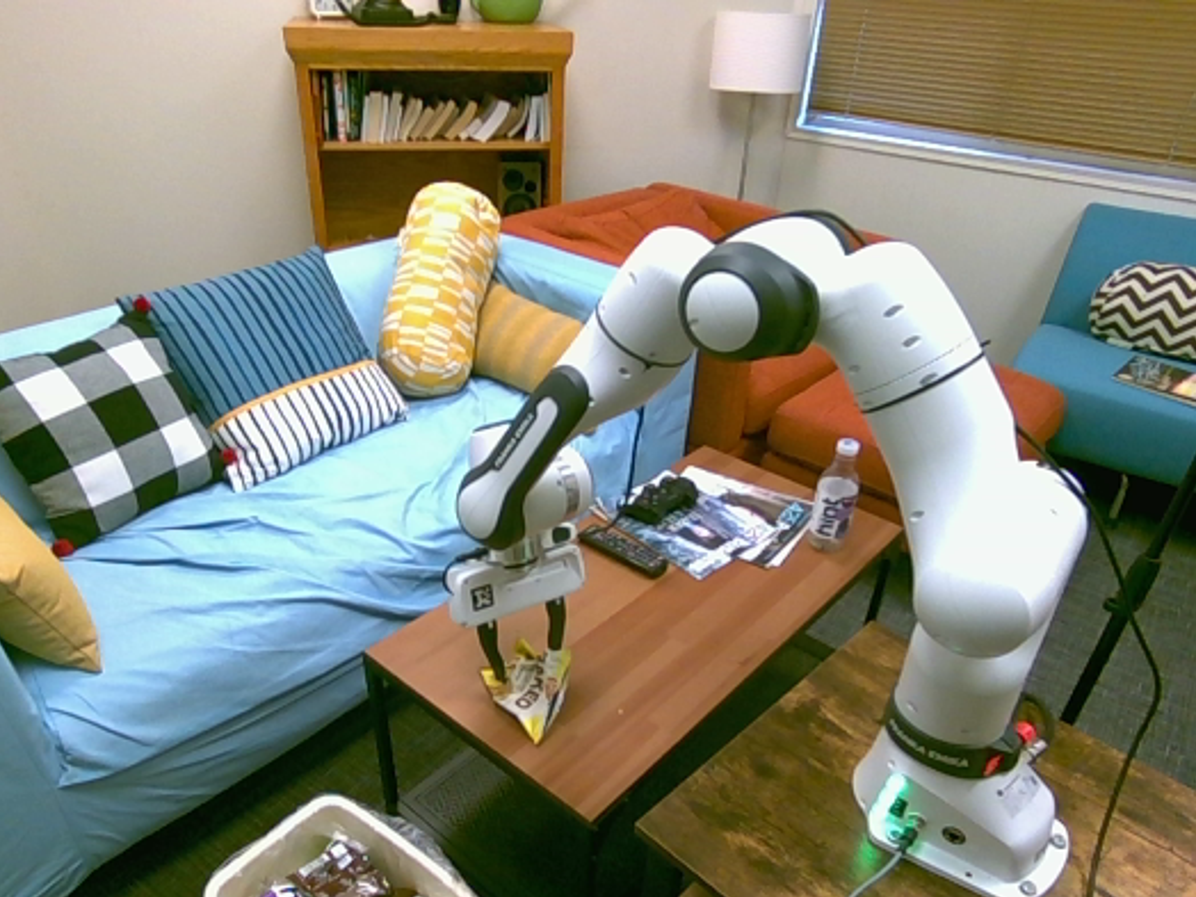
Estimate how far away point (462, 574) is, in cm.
117.7
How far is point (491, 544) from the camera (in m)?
1.057
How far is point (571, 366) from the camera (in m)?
0.947
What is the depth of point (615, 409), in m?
0.959
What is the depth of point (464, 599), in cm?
117.7
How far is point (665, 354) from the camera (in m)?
0.915
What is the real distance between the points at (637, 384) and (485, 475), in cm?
20.8
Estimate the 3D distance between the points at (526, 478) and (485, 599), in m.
0.250
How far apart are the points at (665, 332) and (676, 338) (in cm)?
1.5
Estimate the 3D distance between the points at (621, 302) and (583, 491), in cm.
27.1
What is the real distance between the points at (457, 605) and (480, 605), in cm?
3.2
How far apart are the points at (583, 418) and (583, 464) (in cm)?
16.5
